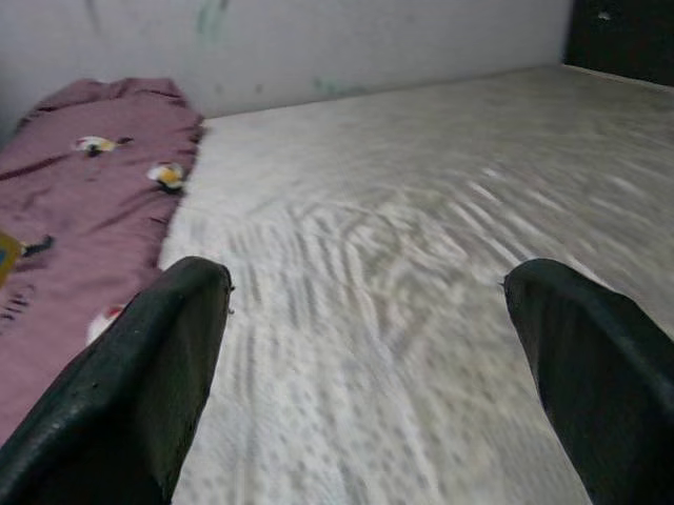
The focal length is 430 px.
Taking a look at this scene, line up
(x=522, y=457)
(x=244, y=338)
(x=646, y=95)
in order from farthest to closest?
(x=646, y=95) → (x=244, y=338) → (x=522, y=457)

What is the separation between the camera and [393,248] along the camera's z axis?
60.0 centimetres

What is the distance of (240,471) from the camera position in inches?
13.87

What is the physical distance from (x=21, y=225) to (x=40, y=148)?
0.35 meters

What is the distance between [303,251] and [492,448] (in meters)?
0.36

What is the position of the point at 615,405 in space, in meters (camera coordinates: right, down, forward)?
(0.044, 0.025, 0.068)

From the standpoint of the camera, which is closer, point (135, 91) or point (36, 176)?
point (36, 176)

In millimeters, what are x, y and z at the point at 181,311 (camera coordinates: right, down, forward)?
(-27, 11, 74)

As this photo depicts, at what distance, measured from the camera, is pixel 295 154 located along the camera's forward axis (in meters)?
0.96

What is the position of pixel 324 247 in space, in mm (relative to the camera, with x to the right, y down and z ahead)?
(-17, -1, 622)

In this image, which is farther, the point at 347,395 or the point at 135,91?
the point at 135,91

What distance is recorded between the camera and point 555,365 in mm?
85

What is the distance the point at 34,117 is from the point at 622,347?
140.5cm

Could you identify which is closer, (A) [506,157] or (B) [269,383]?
(B) [269,383]

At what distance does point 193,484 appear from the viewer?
0.35m

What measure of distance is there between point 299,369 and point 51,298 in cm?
33.7

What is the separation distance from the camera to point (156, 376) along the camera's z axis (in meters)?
0.06

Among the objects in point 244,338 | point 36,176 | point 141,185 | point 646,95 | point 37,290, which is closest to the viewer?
point 244,338

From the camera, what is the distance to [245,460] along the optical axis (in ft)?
1.18

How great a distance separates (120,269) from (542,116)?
3.135 ft

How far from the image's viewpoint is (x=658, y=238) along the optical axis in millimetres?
558

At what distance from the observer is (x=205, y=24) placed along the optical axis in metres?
1.20

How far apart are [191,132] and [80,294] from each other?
25.36 inches
